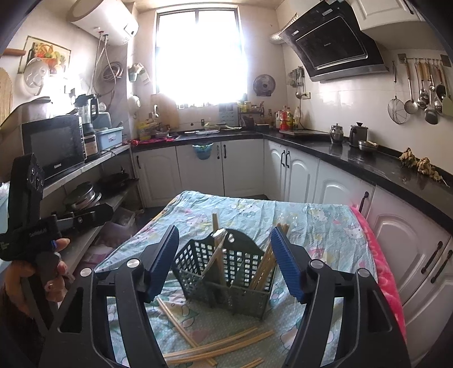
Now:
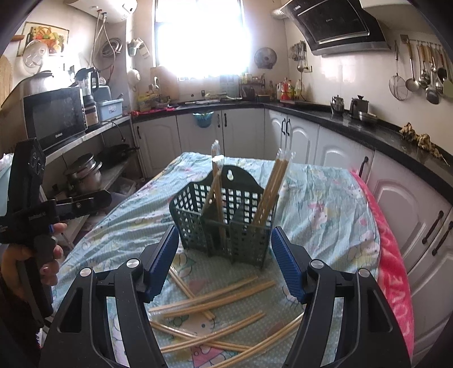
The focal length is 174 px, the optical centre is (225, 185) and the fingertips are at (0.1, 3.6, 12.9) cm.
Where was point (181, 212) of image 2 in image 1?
[183, 272]
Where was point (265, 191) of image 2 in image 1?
[266, 254]
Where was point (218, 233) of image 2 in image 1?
[220, 290]
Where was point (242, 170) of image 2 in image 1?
[242, 234]
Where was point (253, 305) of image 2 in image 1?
[253, 353]
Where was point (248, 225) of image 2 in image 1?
[247, 289]
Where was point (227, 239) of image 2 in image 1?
[228, 296]
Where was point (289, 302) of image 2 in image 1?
[286, 350]
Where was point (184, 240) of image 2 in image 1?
[186, 292]
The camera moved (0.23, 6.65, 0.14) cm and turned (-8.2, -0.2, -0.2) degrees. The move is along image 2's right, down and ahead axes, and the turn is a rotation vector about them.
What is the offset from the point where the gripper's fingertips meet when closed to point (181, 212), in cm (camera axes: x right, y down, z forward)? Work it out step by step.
In image 1: (183, 272)
Lens distortion: too large to triangulate
Estimated depth ≈ 28.8 cm
Right of the camera = (x - centre x) × depth / focal length = (181 - 225) × 28.8 / 174 = -7.3 cm
Down from the camera = (y - centre y) × depth / focal length = (212 - 185) × 28.8 / 174 = 4.5 cm
Offset = (right, down, depth) - fingertips = (-7.3, 4.5, 28.8) - (0.1, 3.6, 12.9) = (-7.4, 0.9, 15.9) cm
Is that point where the fingertips would close? no
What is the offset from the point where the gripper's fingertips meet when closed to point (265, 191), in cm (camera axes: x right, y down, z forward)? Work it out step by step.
In image 1: (266, 254)
Lens distortion: too large to triangulate
Estimated depth ≈ 28.1 cm
Right of the camera ≈ 6.7 cm
Down from the camera ≈ 0.9 cm
Offset = (right, down, depth) - fingertips = (6.7, 0.9, 28.1) - (0.1, 3.6, 12.9) = (6.6, -2.7, 15.2) cm
Is that point where the fingertips would close? no
